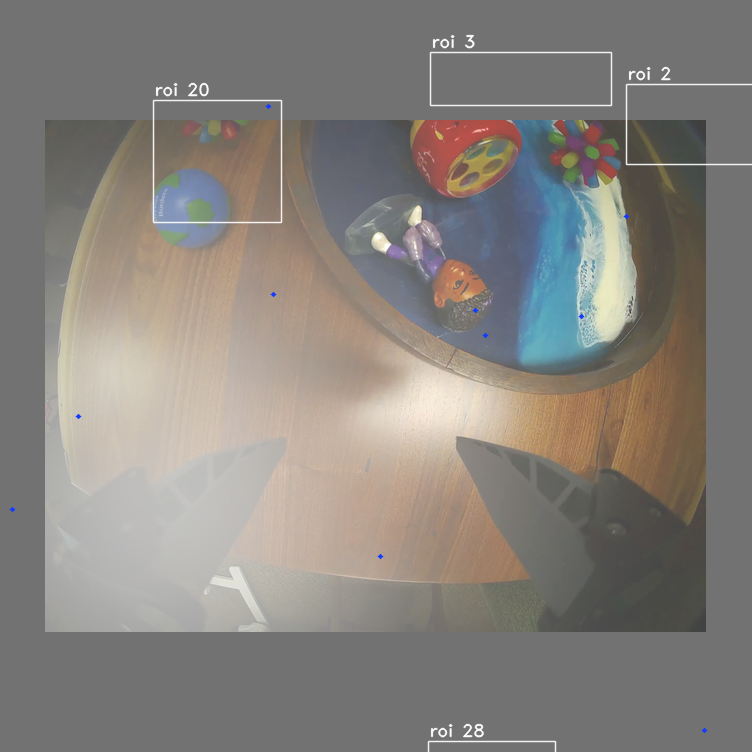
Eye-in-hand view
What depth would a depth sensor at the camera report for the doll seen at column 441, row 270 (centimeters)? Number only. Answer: 16.5
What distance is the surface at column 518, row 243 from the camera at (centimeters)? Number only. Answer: 20.2
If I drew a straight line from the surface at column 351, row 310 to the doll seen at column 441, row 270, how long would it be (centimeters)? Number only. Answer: 8.4
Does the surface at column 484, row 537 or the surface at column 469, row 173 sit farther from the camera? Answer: surface at column 484, row 537
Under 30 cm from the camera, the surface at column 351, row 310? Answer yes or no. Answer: yes
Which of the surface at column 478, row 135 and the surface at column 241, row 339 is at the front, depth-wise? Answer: surface at column 478, row 135
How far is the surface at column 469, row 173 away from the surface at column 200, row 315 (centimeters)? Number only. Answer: 25.0
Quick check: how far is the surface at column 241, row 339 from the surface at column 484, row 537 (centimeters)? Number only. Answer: 30.9
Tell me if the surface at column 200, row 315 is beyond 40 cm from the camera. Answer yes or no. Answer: no
